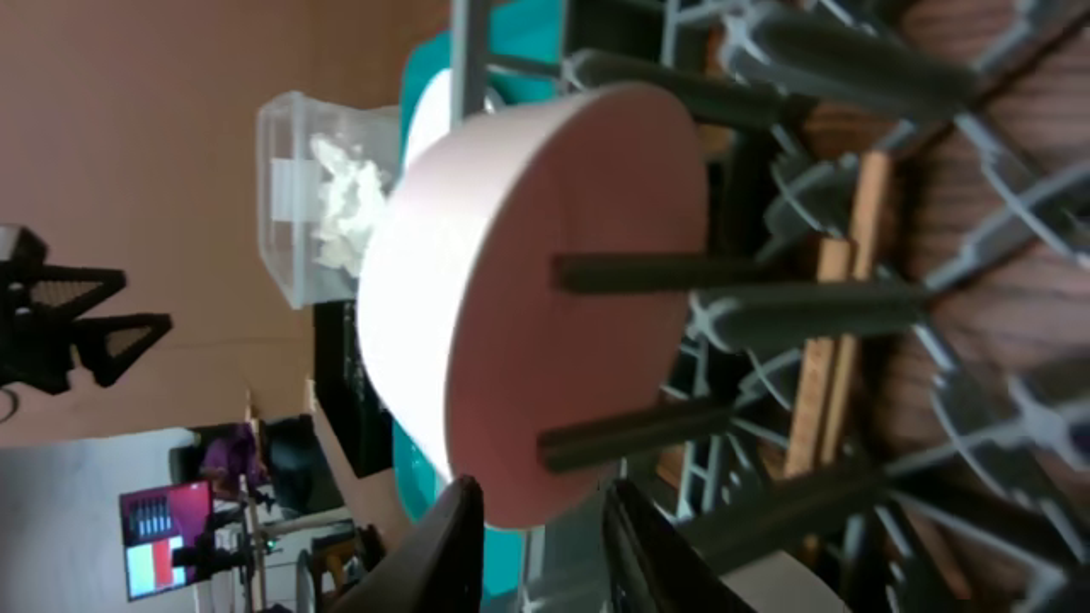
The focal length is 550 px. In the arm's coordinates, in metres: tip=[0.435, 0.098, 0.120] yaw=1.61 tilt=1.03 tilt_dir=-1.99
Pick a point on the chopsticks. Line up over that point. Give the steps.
Chopsticks: pixel (814, 389)
Going straight down, the gripper lands at: (883, 415)
Gap right in the image ≈ -0.008 m
Gap up in the image ≈ 0.008 m
Image right, in the arm's axes = (cos(yaw), sin(yaw)) = (cos(1.61), sin(1.61)) = (-0.039, 0.999)
Image up, in the arm's axes = (-sin(yaw), cos(yaw)) = (-0.999, -0.039)
Move = gap right × image right + gap up × image up = -0.008 × (-0.039, 0.999) + 0.008 × (-0.999, -0.039) = (-0.008, -0.008) m
Goal = tip + move = (0.435, 0.098) + (-0.008, -0.008) = (0.427, 0.090) m
Length of the move = √((-0.008)² + (-0.008)²) = 0.011 m
Lined up before the move (within 0.02 m)? 0.011 < 0.02, so yes
